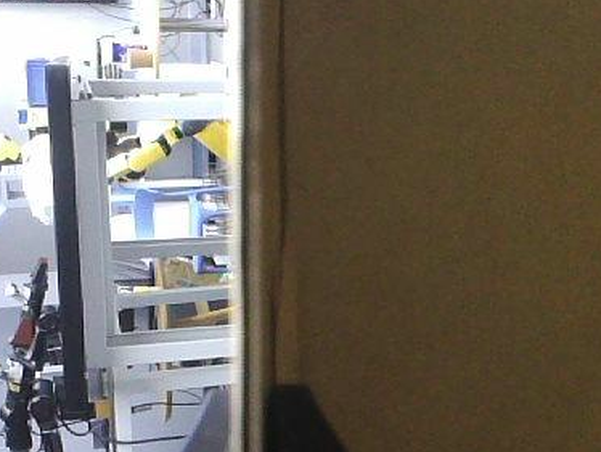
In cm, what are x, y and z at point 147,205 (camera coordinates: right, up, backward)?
(-65.8, 9.0, -337.2)

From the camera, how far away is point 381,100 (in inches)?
5.44

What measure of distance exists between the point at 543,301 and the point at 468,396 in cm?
2.2

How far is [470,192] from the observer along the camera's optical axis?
144 millimetres

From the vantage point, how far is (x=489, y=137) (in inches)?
5.62

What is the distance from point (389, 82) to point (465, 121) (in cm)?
1.5

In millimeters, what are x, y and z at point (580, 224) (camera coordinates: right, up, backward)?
(51, 0, -148)

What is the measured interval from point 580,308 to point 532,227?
18 millimetres

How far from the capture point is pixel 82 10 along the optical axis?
4809 mm

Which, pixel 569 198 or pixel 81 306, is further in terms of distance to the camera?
pixel 81 306

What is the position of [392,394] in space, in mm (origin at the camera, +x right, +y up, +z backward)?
(17, -31, -147)

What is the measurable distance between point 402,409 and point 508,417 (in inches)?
0.82

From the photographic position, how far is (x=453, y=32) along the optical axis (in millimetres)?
139

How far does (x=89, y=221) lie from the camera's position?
1.26m

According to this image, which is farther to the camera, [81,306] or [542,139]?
[81,306]

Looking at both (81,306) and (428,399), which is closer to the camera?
(428,399)

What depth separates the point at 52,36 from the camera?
15.742 feet

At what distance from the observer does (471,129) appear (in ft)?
0.47

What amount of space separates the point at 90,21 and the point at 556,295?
5045mm

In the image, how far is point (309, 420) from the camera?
103 millimetres
